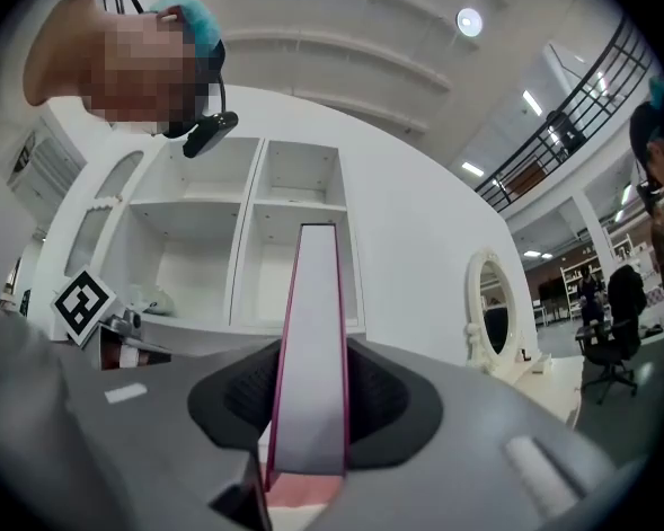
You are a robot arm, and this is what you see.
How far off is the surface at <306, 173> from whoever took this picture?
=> 65.2 cm.
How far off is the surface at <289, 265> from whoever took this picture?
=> 60.8 cm.
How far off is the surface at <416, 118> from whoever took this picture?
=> 278.8 cm.
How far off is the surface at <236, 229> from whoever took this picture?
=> 36.4 cm.
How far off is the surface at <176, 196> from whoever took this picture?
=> 54.7 cm.
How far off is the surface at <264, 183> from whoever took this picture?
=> 52.1 cm.
